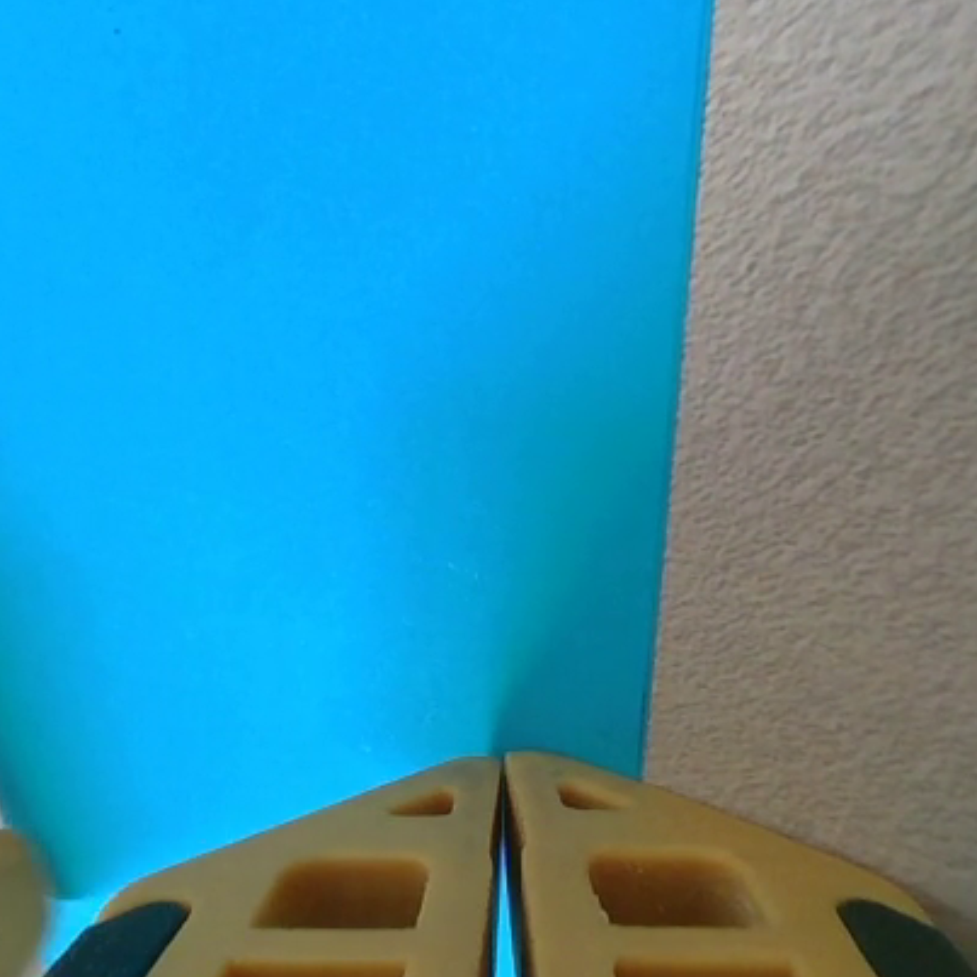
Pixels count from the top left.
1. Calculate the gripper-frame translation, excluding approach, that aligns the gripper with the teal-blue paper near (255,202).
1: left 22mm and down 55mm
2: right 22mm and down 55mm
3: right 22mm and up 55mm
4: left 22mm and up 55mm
4
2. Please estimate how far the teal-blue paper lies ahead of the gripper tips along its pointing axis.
13mm
